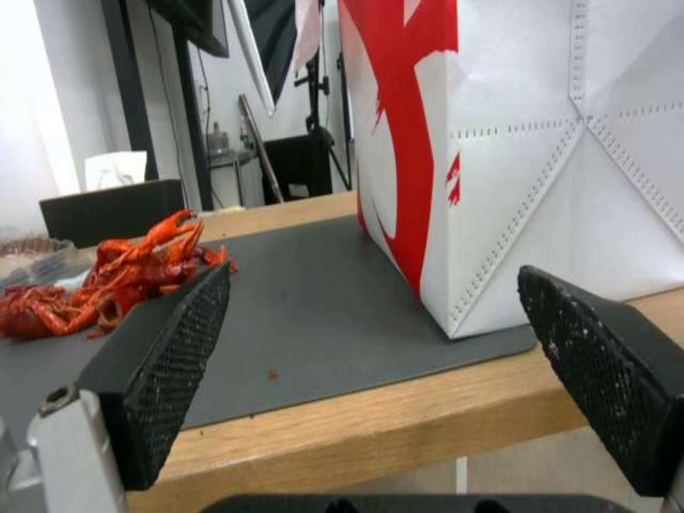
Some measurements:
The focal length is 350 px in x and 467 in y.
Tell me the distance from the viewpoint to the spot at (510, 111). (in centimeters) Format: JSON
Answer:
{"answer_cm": 20.0}
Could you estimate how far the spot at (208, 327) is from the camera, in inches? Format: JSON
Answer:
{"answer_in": 4.1}
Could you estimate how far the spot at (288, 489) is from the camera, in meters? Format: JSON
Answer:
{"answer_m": 0.171}
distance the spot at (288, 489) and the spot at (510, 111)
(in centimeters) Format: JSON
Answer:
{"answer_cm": 19.6}
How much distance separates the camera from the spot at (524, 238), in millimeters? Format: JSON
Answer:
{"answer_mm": 215}
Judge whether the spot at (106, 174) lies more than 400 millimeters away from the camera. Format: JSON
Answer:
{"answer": true}
